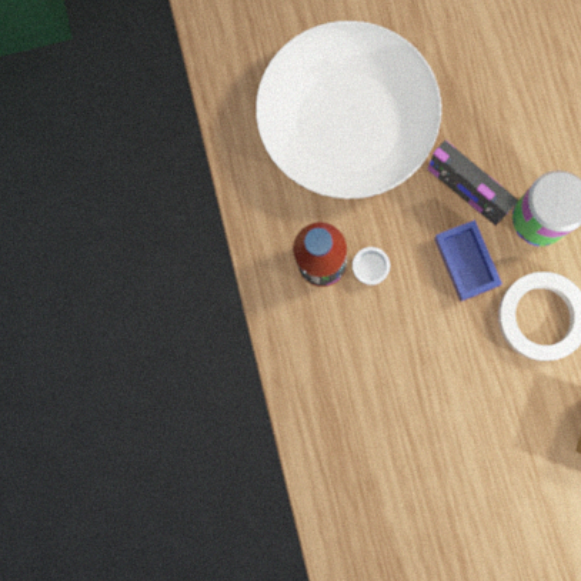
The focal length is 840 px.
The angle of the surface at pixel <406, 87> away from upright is 55 degrees.
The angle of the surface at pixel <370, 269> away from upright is 90 degrees.
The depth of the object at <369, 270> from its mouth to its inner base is 0.02 m.
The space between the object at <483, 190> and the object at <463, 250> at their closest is 0.02 m.
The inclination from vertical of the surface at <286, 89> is 52 degrees.
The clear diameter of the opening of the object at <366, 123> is 0.23 m.
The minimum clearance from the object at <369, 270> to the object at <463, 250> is 0.07 m.
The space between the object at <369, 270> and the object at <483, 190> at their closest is 0.13 m.
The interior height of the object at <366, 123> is 0.06 m.
